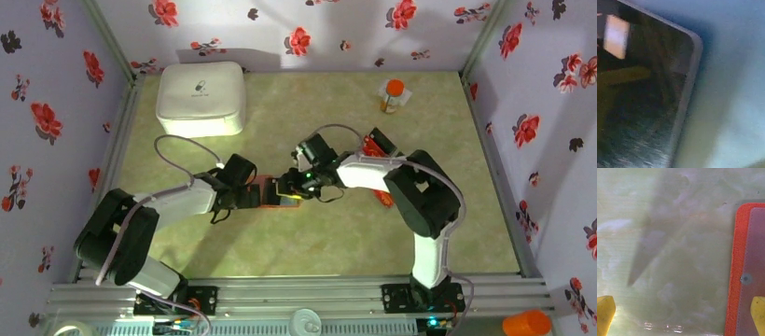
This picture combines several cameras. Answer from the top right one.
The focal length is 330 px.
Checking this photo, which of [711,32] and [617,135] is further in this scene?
[617,135]

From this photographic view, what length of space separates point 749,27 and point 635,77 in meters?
0.04

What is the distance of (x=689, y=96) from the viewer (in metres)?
0.09

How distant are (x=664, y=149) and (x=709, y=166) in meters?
0.01

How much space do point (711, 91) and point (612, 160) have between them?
49 millimetres

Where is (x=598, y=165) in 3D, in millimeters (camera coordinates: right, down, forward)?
(-31, 31, 122)

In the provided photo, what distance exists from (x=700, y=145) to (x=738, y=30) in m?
0.03

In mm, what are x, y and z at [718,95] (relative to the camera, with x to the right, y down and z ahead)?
(9, 3, 86)

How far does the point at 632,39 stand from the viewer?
0.312 feet

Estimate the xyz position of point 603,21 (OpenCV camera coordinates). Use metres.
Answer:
(-0.024, -0.020, 0.102)

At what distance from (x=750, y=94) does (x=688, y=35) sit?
0.02 metres

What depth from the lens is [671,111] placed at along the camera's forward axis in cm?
9.3

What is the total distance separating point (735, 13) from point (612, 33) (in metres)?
0.04

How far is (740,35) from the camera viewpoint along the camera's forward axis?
79mm

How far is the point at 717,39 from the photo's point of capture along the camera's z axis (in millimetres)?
82

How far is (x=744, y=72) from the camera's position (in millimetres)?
81

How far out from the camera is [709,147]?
0.09 meters

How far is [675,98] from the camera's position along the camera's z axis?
0.300 feet

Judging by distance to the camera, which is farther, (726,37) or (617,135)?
(617,135)

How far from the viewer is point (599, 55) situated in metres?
0.11
